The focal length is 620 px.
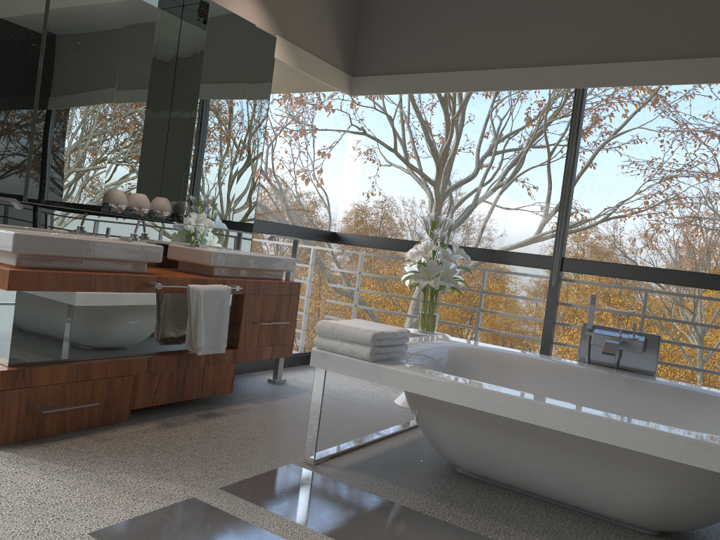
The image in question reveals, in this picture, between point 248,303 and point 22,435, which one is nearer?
point 22,435

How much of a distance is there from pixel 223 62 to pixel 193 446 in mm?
2300

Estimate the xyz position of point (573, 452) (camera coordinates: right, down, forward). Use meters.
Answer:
(0.81, 0.72, 2.37)

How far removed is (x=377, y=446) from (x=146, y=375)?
119 cm

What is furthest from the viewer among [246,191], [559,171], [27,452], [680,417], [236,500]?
[559,171]

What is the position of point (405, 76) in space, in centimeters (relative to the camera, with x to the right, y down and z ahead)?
(34, -142, 474)

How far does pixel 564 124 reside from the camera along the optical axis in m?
6.11

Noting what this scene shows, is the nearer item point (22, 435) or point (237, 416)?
point (22, 435)

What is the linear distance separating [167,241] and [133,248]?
2.21 ft

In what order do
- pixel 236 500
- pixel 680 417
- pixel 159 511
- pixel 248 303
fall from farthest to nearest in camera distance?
pixel 248 303
pixel 680 417
pixel 236 500
pixel 159 511

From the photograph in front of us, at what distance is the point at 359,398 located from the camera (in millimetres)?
4074

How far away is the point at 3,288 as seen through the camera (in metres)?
2.46

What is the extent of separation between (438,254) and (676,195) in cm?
1281

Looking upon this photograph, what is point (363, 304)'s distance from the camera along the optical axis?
18101 millimetres

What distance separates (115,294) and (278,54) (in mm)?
2146

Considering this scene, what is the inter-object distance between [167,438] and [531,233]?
4.26 meters

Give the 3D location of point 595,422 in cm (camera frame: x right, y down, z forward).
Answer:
(79, 53, 210)

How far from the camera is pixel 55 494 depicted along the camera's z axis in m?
2.12

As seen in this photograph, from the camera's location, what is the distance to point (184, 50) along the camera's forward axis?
12.4 ft

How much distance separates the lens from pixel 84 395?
278 centimetres

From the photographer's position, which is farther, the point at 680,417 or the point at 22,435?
the point at 680,417

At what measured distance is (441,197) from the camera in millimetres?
16766

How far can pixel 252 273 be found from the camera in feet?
12.3
